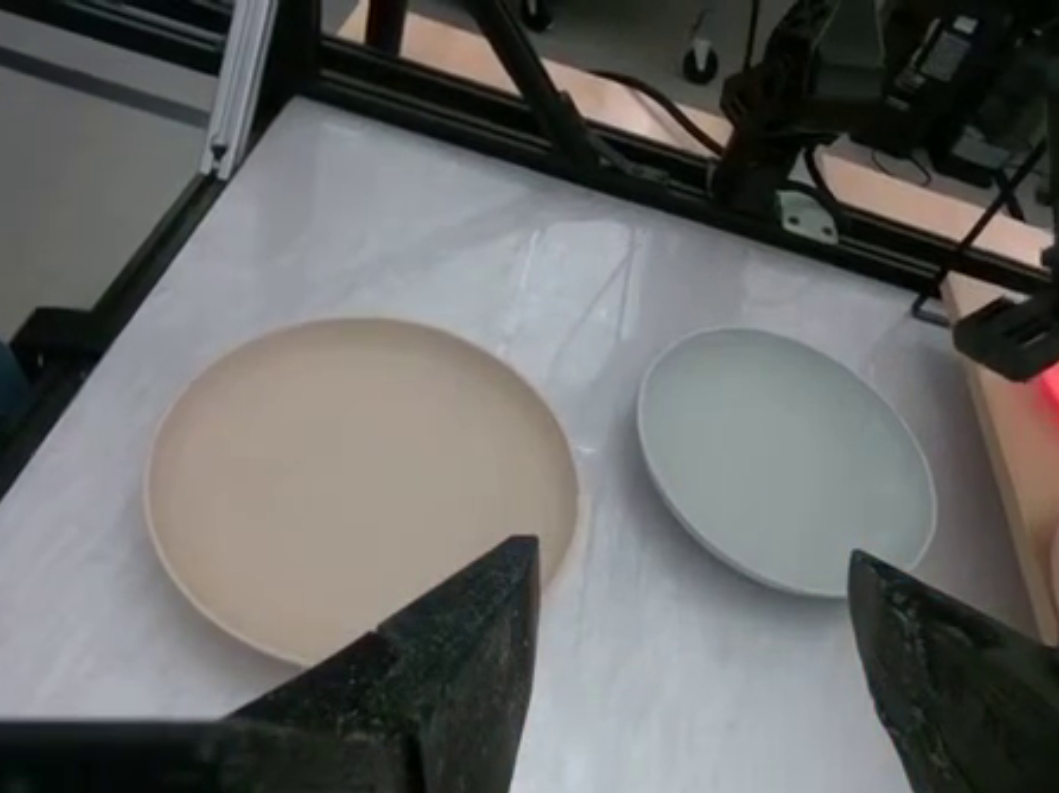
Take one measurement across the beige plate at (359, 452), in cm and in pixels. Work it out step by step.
Actual span ≈ 18.9 cm
Edge pixels: (158, 545), (547, 407)
Span in the image = √((547 − 158)² + (545 − 407)²) = 413 px
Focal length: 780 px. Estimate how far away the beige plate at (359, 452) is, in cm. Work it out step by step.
Distance = focal length × actual span / span in the image = 780 × 18.9 / 413 = 35.7 cm
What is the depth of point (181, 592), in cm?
30.4
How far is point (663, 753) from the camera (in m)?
0.346
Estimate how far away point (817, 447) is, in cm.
48.7
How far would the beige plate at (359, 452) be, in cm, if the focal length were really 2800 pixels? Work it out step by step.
Distance = focal length × actual span / span in the image = 2800 × 18.9 / 413 = 128.1 cm
